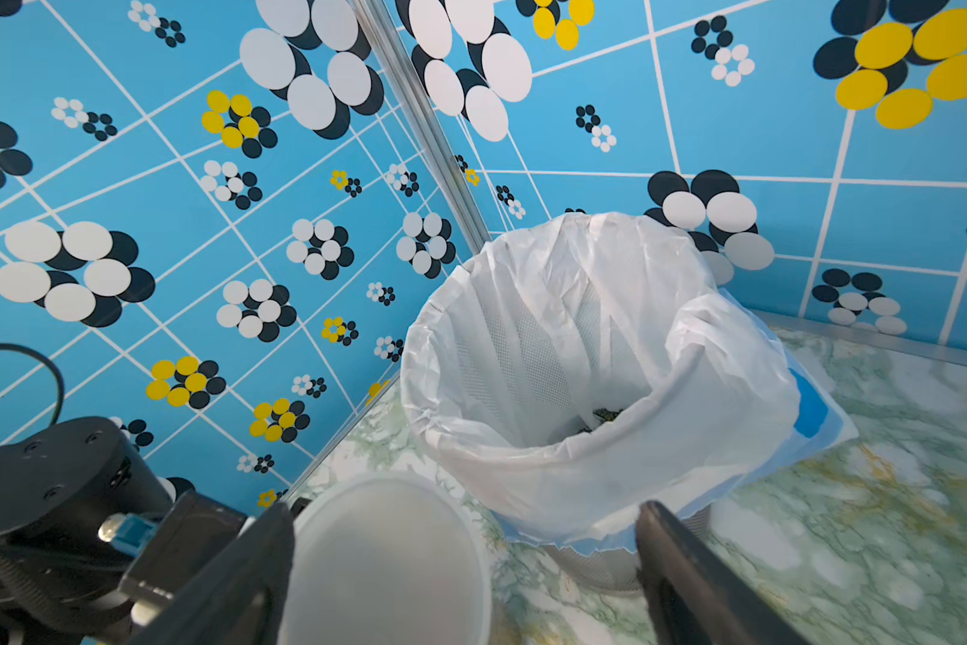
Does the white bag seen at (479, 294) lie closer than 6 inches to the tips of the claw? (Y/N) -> N
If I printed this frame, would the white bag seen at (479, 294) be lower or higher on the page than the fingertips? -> higher
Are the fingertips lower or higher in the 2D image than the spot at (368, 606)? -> higher
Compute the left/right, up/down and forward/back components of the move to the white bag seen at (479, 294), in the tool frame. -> right: 0.9 inches, then down: 3.5 inches, then forward: 11.6 inches
